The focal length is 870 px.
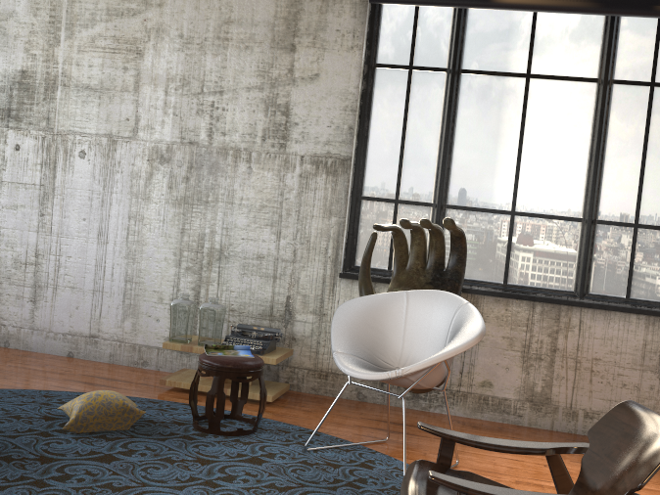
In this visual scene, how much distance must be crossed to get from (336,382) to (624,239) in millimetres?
2426

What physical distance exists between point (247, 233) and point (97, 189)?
134cm

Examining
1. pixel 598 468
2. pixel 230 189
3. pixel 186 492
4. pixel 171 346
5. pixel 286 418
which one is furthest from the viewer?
pixel 230 189

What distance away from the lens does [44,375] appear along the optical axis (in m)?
6.54

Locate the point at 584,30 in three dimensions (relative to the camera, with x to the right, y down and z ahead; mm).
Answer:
(1880, -1605, 6386)

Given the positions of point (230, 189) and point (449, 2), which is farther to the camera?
point (230, 189)

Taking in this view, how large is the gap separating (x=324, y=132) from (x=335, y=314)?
1828 mm

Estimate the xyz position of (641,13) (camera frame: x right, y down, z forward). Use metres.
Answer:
(2.19, -1.65, 6.07)

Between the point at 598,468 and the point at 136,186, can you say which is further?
the point at 136,186

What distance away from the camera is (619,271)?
6.39 meters

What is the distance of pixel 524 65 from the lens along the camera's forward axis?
256 inches

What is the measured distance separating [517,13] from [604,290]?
2170 millimetres

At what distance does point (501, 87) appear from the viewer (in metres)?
6.53

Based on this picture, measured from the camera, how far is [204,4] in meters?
6.92

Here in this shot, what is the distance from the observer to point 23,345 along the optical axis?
736 centimetres

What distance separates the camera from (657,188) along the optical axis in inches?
248

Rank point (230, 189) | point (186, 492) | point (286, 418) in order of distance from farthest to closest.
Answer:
point (230, 189)
point (286, 418)
point (186, 492)

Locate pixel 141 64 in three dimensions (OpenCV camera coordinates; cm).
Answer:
(-153, -149, 705)

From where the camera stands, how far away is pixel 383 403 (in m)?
6.70

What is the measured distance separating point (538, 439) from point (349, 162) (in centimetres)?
247

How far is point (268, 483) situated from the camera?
461 cm

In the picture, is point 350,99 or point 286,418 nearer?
point 286,418

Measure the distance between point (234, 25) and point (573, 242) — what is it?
312 centimetres
